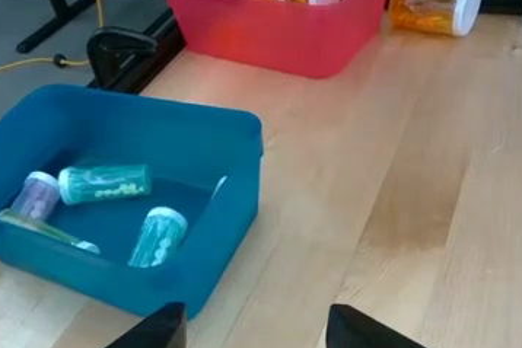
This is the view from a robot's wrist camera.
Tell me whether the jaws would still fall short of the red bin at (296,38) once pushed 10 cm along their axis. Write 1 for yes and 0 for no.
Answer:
1
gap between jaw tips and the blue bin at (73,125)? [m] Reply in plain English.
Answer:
Measured from the fingertips, the blue bin at (73,125) is 0.303 m away.
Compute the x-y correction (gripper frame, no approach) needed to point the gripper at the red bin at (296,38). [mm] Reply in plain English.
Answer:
In the gripper frame, pointing the fingers straight at the red bin at (296,38) calls for a shift of 58 mm right and 85 mm up.
